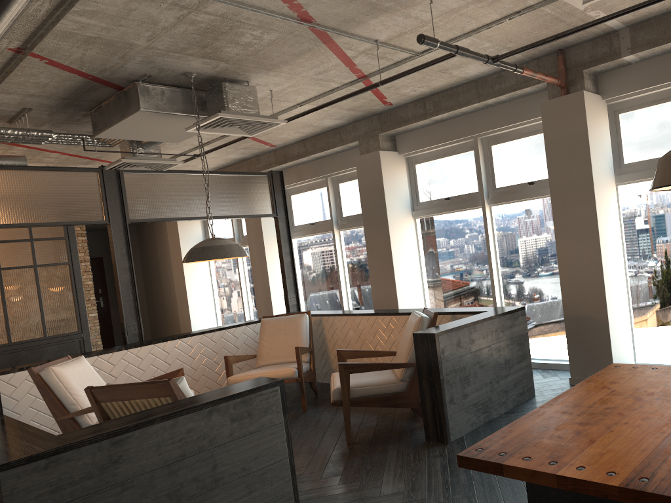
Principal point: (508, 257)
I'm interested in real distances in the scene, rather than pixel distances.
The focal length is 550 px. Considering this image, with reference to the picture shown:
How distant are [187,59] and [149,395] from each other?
2598mm

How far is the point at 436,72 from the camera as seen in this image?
5.19 metres

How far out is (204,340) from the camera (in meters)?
5.97

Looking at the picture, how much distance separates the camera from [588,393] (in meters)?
2.21

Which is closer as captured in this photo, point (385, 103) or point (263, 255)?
point (385, 103)

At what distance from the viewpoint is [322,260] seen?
821 cm

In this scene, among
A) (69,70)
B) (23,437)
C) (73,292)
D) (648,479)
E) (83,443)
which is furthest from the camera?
(73,292)

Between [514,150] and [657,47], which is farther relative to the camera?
[514,150]

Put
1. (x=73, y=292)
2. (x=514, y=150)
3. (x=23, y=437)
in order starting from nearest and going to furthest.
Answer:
(x=23, y=437) → (x=514, y=150) → (x=73, y=292)

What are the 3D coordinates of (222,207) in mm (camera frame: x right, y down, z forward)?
(-3660, -628, 6975)

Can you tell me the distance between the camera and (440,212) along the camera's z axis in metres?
6.64

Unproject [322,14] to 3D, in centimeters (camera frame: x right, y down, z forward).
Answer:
(-126, -164, 369)

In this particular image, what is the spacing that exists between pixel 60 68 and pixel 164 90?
0.71 meters

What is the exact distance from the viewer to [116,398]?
3052mm

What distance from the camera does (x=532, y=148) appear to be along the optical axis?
5845mm

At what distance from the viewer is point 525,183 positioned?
19.4 feet

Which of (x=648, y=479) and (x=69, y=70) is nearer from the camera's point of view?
(x=648, y=479)

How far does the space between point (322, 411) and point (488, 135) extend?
3.35 metres

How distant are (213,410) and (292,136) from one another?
5.20 meters

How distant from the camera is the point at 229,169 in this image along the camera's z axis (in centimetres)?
870

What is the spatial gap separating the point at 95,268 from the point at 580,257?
11901 millimetres

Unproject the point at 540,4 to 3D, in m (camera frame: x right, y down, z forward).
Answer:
(0.23, -1.81, 3.90)

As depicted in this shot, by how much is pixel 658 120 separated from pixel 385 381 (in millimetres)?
3337
